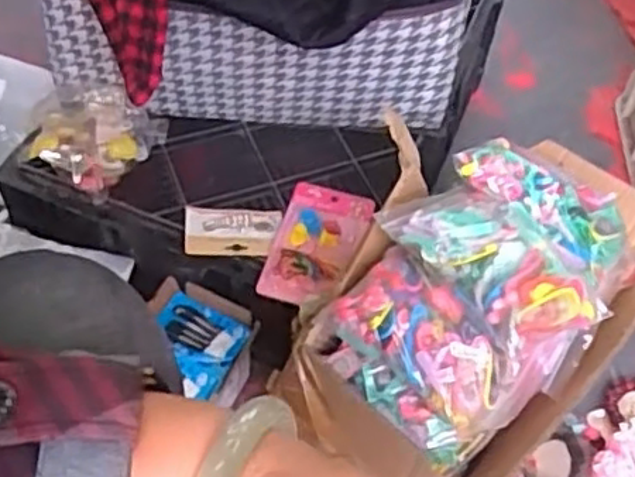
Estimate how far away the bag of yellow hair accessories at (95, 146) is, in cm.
81.4
